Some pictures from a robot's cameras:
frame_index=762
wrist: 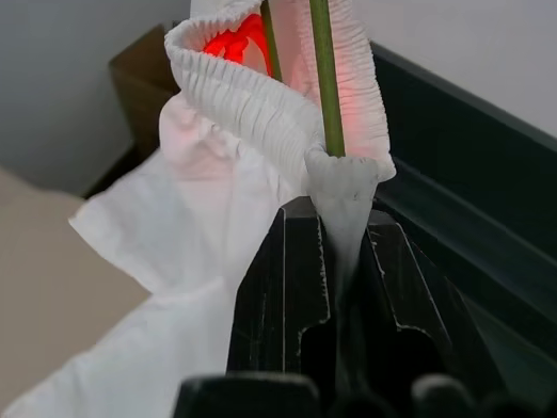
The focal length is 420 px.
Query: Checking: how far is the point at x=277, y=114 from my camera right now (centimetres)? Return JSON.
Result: {"value_cm": 10.6}
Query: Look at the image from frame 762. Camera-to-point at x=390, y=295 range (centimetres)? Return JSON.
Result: {"value_cm": 6.2}
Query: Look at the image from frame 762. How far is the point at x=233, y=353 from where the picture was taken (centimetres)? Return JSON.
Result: {"value_cm": 6.0}
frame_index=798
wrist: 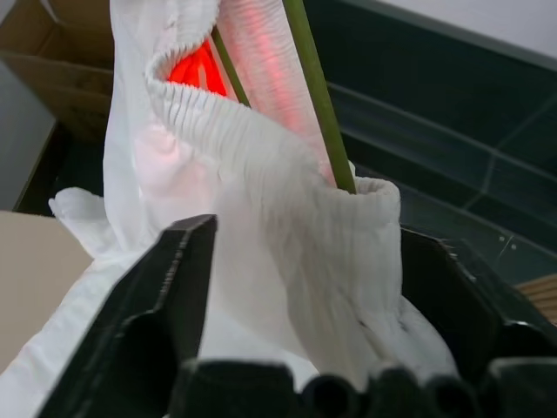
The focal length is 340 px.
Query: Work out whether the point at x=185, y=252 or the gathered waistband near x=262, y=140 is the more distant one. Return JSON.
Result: {"value": "gathered waistband near x=262, y=140"}
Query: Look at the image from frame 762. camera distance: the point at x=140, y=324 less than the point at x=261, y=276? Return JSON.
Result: {"value": false}
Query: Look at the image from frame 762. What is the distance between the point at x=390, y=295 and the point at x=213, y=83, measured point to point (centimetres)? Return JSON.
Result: {"value_cm": 7.8}
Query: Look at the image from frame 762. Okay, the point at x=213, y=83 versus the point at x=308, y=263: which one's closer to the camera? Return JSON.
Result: {"value": "point at x=308, y=263"}
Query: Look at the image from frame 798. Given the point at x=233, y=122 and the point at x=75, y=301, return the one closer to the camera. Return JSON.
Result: {"value": "point at x=233, y=122"}
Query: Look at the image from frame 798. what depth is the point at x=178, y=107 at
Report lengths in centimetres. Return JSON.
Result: {"value_cm": 10.1}
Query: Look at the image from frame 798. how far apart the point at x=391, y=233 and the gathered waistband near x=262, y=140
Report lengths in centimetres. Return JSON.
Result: {"value_cm": 4.6}
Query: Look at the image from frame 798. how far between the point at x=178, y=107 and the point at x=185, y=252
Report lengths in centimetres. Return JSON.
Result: {"value_cm": 5.0}
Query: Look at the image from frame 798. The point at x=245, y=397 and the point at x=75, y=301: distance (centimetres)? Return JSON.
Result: {"value_cm": 27.6}
